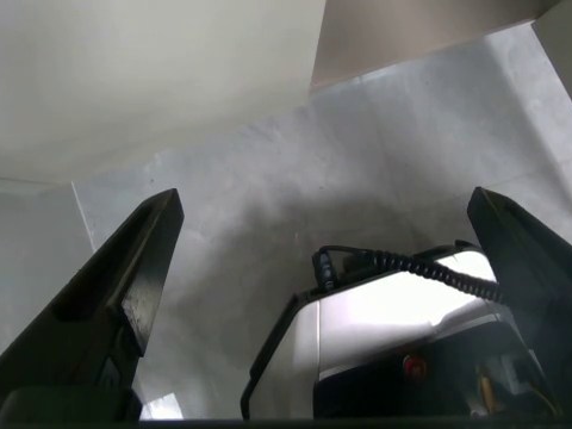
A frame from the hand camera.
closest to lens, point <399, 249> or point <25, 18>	point <25, 18>
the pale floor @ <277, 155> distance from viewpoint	70.4cm
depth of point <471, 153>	71.1cm
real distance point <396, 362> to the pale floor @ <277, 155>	39.8cm
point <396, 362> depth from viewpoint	48.6cm
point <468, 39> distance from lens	57.6cm
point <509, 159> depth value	71.1cm
